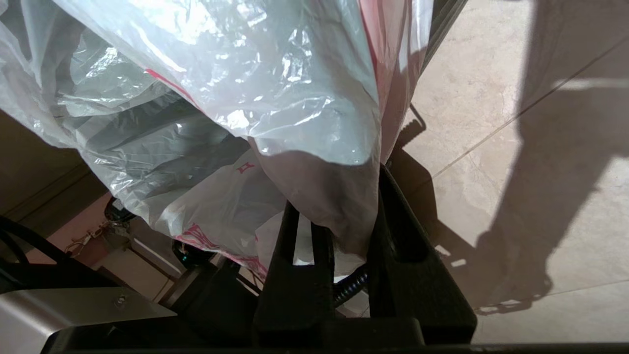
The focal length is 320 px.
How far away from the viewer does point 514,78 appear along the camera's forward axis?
34.6cm

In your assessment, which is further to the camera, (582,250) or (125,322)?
(582,250)

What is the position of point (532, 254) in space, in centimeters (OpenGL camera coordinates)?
(35.2, -12.3, -50.0)

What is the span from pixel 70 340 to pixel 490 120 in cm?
47.9

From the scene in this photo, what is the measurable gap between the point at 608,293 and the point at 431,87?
0.415 meters

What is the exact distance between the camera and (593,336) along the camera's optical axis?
0.522 m

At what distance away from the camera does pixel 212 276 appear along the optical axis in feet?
1.239

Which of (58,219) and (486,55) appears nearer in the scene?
(486,55)

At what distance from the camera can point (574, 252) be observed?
1.496 ft

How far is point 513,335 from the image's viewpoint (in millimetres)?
653

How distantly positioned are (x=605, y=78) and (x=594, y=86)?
0.010 metres

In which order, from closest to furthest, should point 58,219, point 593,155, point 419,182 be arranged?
point 593,155 < point 419,182 < point 58,219

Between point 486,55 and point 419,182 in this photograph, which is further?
point 419,182

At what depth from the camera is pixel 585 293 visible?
486 mm

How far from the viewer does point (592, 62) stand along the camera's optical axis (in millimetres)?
304

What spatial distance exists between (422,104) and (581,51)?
0.546ft

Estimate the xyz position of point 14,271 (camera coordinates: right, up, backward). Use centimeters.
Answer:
(-25.0, -7.7, -25.9)

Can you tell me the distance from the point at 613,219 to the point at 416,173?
9.97 inches

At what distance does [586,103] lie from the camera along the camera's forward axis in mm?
329

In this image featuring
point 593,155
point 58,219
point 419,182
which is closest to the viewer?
point 593,155

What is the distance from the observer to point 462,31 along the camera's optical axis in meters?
0.337

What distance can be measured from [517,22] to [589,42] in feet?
0.221

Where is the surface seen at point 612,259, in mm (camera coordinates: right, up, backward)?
(414, -113, -430)
